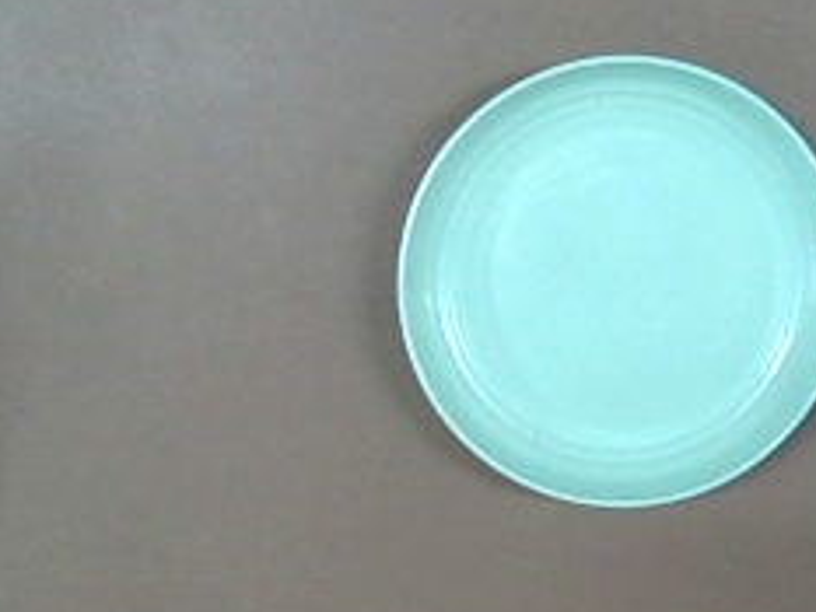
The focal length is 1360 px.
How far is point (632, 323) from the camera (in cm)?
61.8
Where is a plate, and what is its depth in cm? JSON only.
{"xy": [621, 250], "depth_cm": 61.4}
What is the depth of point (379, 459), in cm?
63.5
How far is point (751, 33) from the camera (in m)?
0.605
